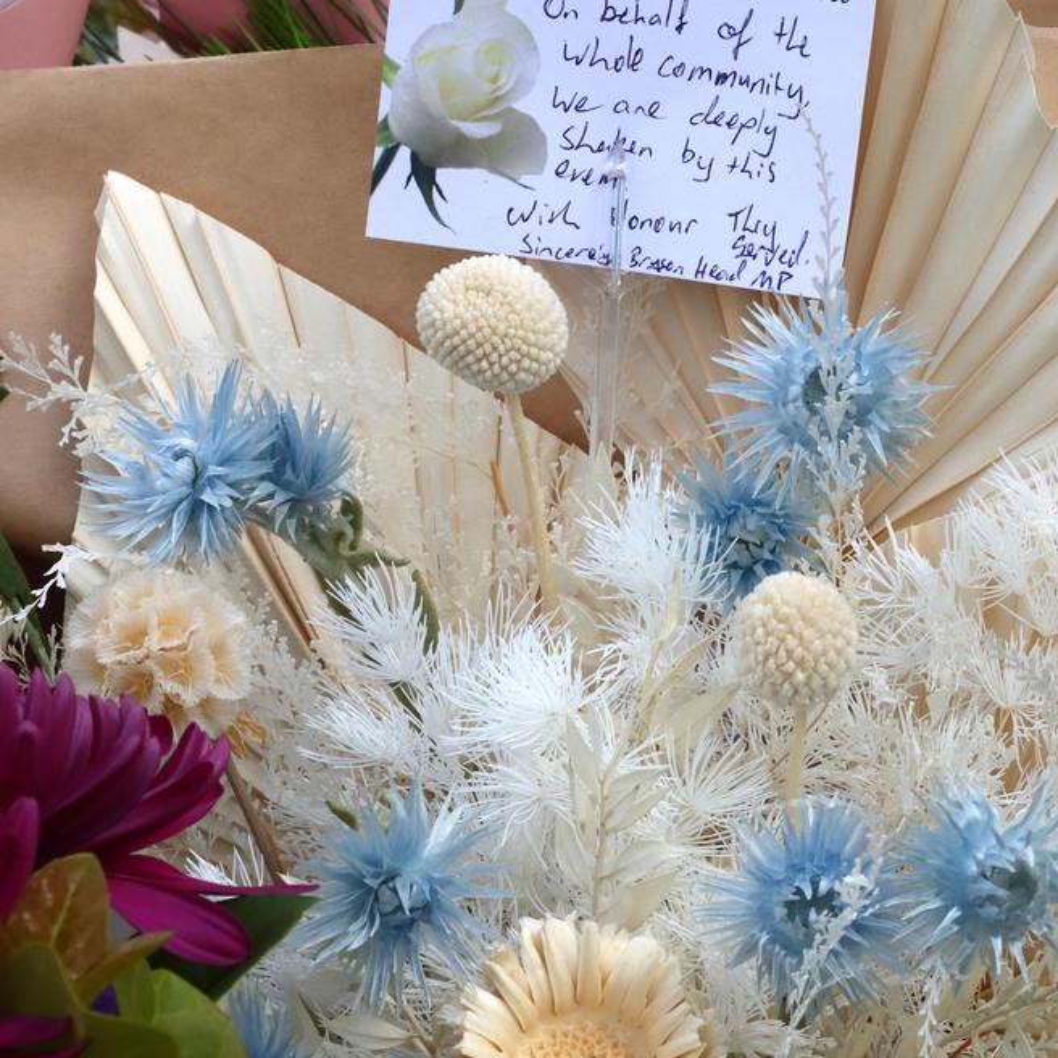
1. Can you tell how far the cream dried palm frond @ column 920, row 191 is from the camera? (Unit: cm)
52.8
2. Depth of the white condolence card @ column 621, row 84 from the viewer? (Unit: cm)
54.5
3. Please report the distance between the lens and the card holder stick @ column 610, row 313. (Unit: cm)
54.8
